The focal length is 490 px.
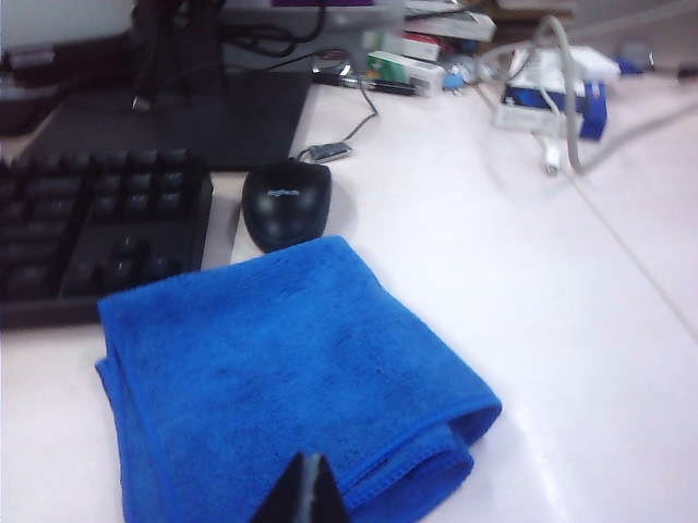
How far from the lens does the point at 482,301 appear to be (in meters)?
0.292

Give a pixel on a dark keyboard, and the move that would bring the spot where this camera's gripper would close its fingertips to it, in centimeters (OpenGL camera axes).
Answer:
[99, 229], offset (-14.5, 5.8, -20.2)

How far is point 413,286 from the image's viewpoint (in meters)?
0.302

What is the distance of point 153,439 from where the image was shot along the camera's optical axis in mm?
204

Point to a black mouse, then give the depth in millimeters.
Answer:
(285, 202), 316 millimeters

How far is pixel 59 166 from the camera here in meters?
0.329

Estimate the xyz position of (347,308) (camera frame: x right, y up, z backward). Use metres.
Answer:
(-0.006, -0.025, -0.264)

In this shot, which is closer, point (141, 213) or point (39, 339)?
point (39, 339)

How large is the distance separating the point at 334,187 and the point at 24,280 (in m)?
0.216

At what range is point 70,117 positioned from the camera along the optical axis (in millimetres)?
464

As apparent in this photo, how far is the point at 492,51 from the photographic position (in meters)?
0.593

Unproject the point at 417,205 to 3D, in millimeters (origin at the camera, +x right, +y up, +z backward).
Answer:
(44, 43, -373)

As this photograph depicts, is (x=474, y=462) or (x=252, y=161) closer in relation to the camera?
(x=474, y=462)

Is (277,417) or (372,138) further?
(372,138)

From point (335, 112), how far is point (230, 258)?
0.244 m

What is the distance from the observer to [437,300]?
0.293 metres

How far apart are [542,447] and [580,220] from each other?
7.68 inches

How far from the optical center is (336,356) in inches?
9.39

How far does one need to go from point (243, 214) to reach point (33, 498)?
187 millimetres
